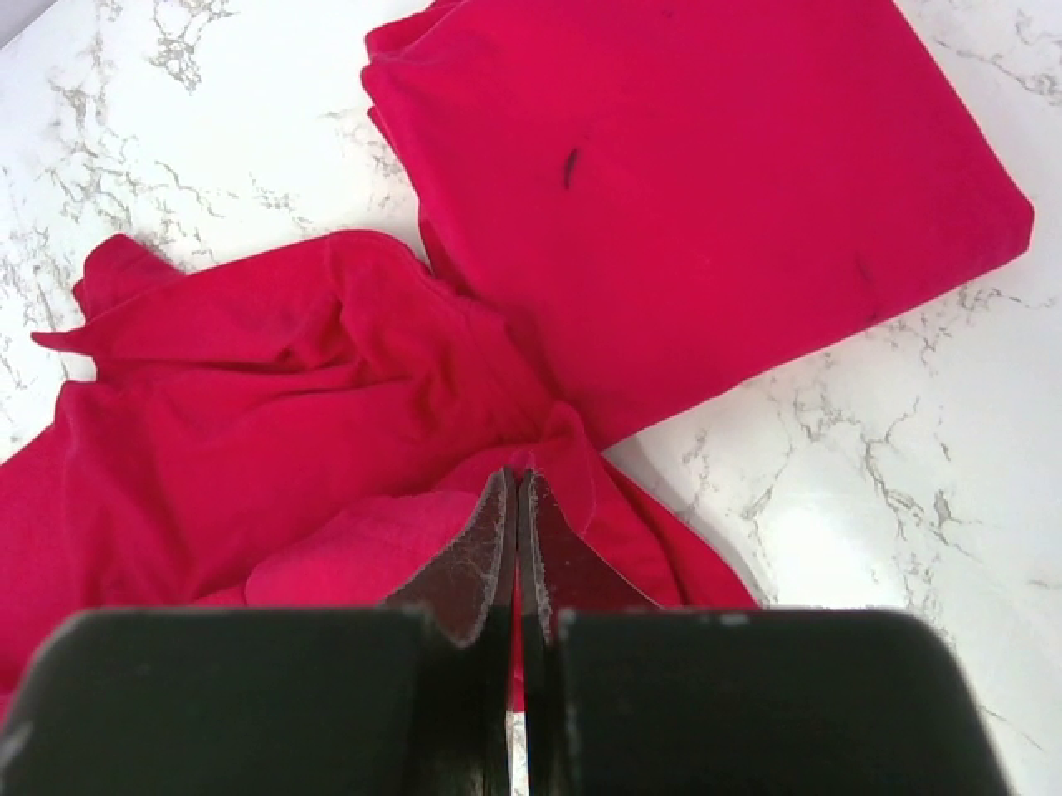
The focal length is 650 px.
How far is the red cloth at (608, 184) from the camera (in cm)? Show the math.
Physical size ≈ 21.0 cm
Opposite edges: (433, 263), (920, 45)
Size in pixels = √((920 - 433)² + (263 - 45)²) = 534 px
Distance = focal length × physical size / size in pixels = 650 × 21.0 / 534 = 25.6 cm
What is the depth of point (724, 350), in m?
0.248
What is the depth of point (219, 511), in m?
0.336
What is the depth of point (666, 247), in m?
0.256
